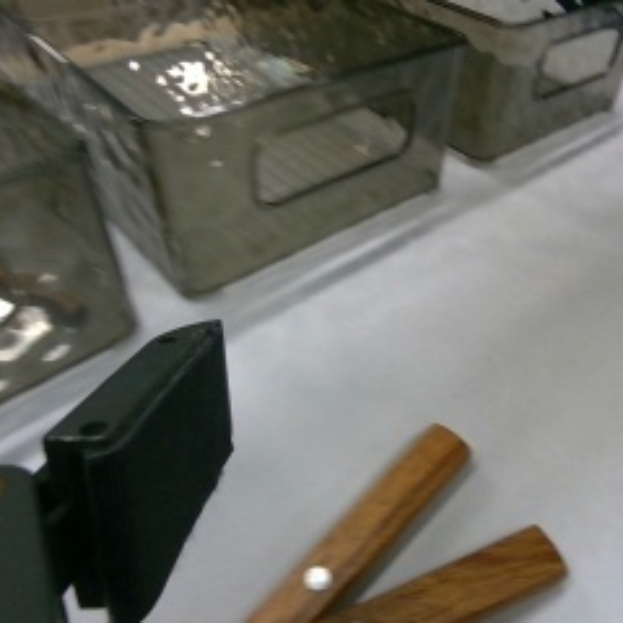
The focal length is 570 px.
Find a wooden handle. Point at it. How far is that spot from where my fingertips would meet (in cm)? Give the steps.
Where the fingertips would meet: pixel (441, 349), depth ≈ 11.4 cm
Wooden handle: pixel (362, 538), depth ≈ 15.2 cm
Ahead = object depth - fingertip depth = 15.2 - 11.4 = 3.8 cm
Right of the fingertips ≈ -1.8 cm
Down from the fingertips ≈ 5.4 cm
Straight-line distance = sqrt(ahead^2 + right^2 + down^2) = sqrt(3.8^2 + (-1.8)^2 + 5.4^2) = 6.8 cm
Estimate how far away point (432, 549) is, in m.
0.162
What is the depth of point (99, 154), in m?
0.222
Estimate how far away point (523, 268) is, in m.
0.259
